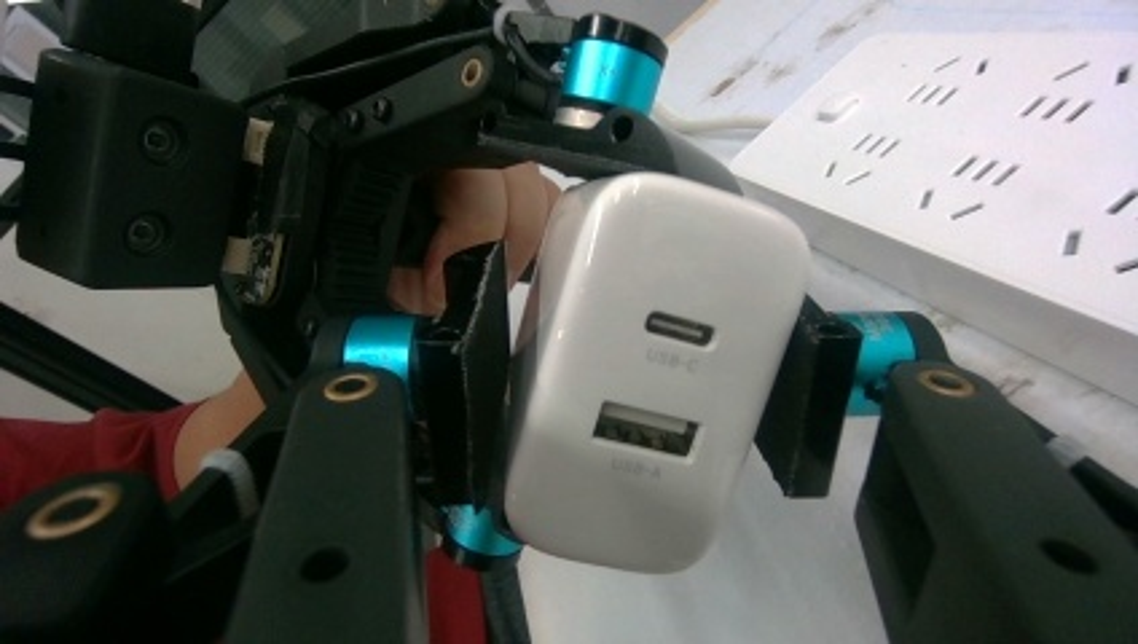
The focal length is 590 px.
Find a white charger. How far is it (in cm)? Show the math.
Position in the image: (669, 288)
Edges: (586, 561), (698, 186)
Size in the image = √((698 − 586)² + (561 − 186)²) = 391 px
Actual size ≈ 5.1 cm
Distance = focal length × actual size / size in the image = 590 × 5.1 / 391 = 7.7 cm
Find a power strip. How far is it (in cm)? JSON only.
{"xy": [946, 165], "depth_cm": 17.6}
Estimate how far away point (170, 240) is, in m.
0.125
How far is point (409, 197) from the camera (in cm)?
15.4
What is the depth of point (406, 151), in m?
0.124
